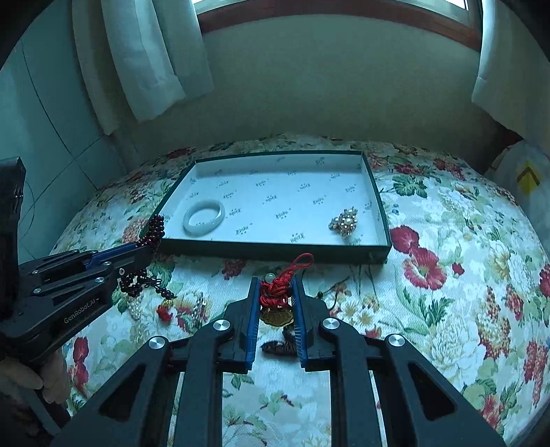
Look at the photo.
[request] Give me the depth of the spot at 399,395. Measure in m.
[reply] 0.040
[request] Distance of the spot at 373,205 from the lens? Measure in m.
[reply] 0.274
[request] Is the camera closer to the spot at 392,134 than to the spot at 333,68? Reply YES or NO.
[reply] NO
